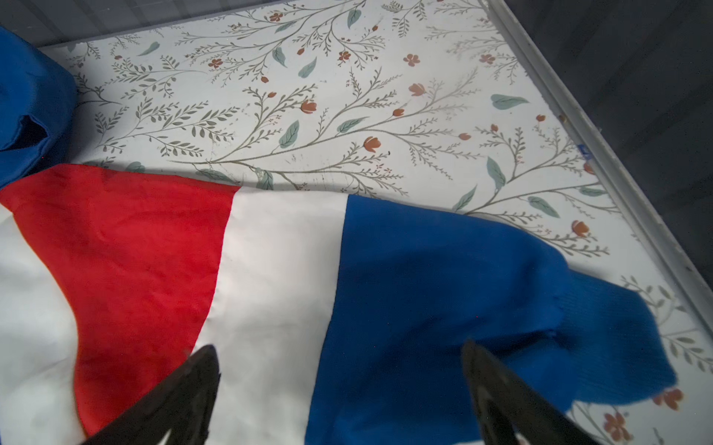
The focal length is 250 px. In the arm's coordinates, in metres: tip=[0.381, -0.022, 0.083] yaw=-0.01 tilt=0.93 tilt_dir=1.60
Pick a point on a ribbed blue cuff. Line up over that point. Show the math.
Ribbed blue cuff: pixel (602, 327)
Where the gripper would land: (353, 359)
Error right in the picture: about 0.140 m
Error up in the picture: about 0.015 m
Picture right, in the arm's axes = (cos(yaw), sin(yaw)) = (cos(-0.01), sin(-0.01)) = (1.000, -0.010)
Picture up, in the arm's axes = (-sin(yaw), cos(yaw)) = (0.010, 1.000)
Move = error right * picture right + error up * picture up = 0.140 * (1.000, -0.010) + 0.015 * (0.010, 1.000) = (0.140, 0.014) m
Target = tip + move = (0.381, -0.022) + (0.140, 0.014) = (0.521, -0.008) m
Distance to move = sqrt(0.140^2 + 0.014^2) = 0.141 m
Lined up before moving (within 0.02 m)? 0.141 >= 0.02, so no
